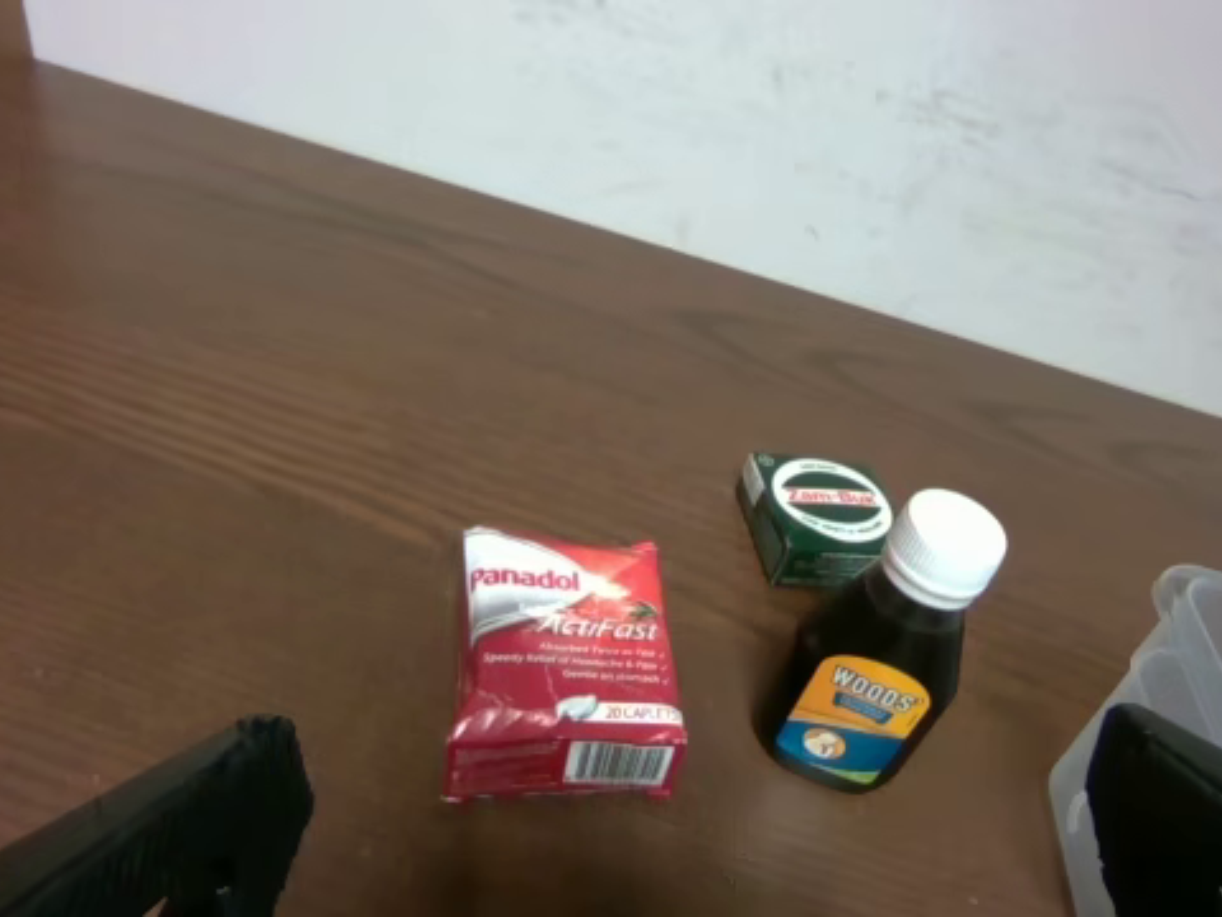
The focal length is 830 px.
Thinking about the small green box seen at (815, 508), would the white cap seen at (945, 538) need to go farther away from the camera or closer to the camera to end up in the same spot?
farther
Is the white cap seen at (945, 538) less wide than 2.1 inches? (yes/no)
yes
